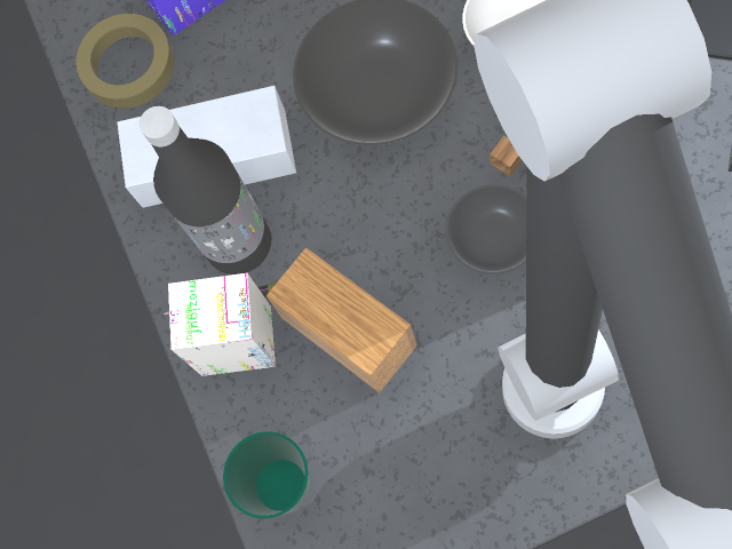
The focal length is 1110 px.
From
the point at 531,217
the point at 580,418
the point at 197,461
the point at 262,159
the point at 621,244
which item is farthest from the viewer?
the point at 197,461

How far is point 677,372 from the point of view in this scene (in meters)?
0.526

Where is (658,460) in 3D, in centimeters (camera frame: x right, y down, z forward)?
(14.6, 9.3, 55.6)

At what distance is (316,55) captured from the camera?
1239mm

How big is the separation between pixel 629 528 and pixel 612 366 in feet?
3.261

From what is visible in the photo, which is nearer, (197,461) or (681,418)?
(681,418)

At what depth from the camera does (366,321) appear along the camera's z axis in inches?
42.58

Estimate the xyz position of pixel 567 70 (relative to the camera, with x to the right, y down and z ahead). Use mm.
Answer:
(88, -89, 485)

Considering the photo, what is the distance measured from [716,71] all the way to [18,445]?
1.438m

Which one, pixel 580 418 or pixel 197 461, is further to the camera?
pixel 197 461

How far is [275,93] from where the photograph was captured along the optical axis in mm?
1195

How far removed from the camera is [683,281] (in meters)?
0.516

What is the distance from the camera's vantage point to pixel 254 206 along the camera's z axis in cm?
113.0

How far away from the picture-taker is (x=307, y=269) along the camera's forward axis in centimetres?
110.6

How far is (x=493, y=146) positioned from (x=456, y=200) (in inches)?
3.48

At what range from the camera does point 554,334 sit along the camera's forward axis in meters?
0.833

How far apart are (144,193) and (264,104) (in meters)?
0.164
